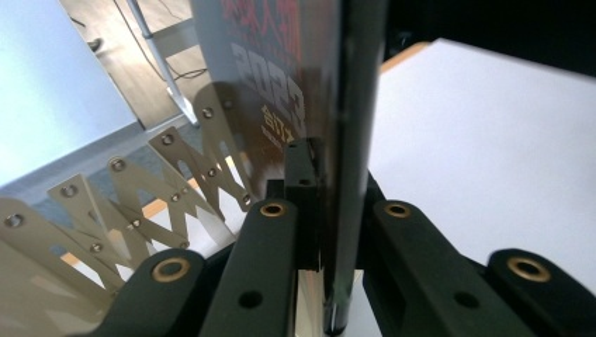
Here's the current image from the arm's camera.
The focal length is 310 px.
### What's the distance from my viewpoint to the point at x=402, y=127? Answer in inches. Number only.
16.7

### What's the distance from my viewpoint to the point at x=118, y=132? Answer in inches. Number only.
61.9

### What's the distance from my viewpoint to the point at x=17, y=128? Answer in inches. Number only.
51.1

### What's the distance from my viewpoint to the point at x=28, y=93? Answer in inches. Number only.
49.8

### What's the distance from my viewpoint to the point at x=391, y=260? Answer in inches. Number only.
2.6

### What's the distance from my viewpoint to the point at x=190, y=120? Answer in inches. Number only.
64.6

